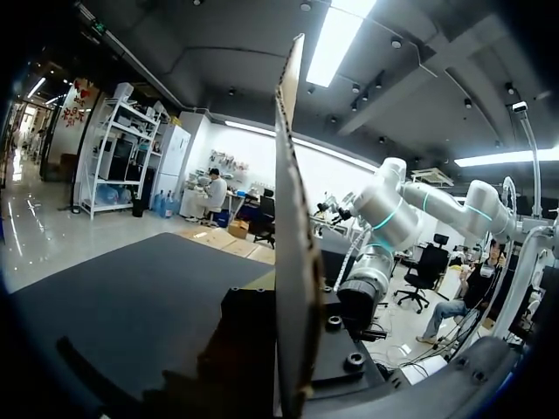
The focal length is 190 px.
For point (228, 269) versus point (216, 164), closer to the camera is point (228, 269).
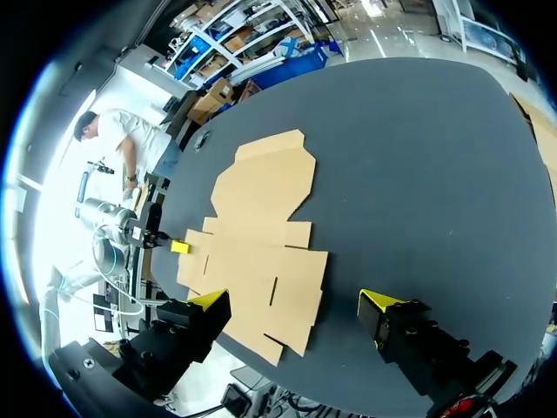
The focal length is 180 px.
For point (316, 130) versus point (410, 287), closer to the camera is point (410, 287).
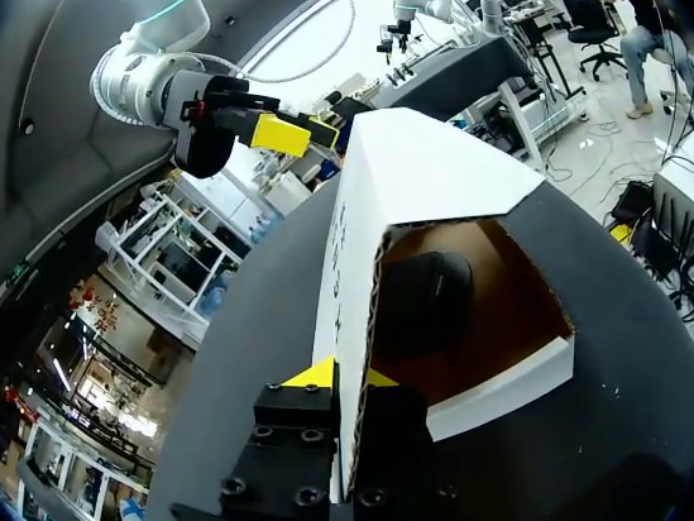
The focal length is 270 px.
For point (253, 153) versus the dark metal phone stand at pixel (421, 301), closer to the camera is the dark metal phone stand at pixel (421, 301).
